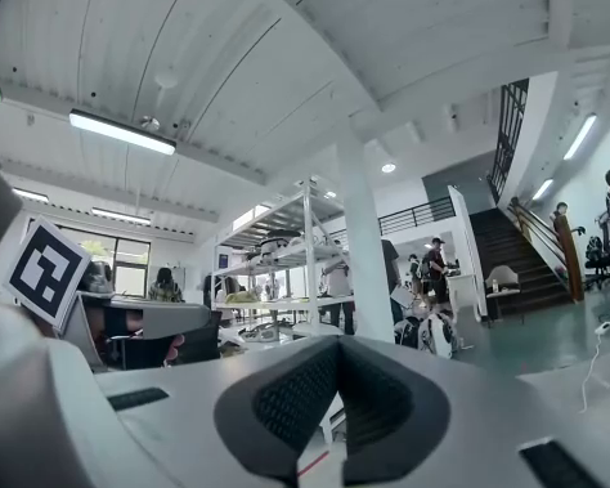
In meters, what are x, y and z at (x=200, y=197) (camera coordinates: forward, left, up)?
(3.225, 1.838, 0.782)

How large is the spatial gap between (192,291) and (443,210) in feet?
24.392

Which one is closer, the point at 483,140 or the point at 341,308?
the point at 341,308

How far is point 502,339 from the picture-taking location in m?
1.181

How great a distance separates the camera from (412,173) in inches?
227.66

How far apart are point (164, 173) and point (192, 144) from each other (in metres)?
0.830

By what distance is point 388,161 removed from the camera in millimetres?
5818

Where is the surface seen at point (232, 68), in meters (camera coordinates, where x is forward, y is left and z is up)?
(1.207, 0.634, 1.359)

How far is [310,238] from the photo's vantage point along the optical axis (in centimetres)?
127.8

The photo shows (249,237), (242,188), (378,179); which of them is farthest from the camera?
(378,179)

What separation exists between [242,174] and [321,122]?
1193 mm

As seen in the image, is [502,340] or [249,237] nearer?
[502,340]

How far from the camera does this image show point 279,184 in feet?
8.335

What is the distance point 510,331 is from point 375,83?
110.60 inches

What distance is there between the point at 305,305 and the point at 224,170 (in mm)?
1942

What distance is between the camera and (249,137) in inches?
78.04

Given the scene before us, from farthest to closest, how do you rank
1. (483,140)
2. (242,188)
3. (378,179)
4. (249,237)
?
1. (378,179)
2. (483,140)
3. (242,188)
4. (249,237)

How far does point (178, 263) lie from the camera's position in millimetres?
4582

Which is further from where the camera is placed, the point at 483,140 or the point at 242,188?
the point at 483,140

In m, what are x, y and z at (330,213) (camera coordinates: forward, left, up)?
(1.808, -0.232, 0.292)

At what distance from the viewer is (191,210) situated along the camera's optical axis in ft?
11.740

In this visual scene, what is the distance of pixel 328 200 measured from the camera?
61.81 inches

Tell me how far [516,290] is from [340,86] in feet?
9.391
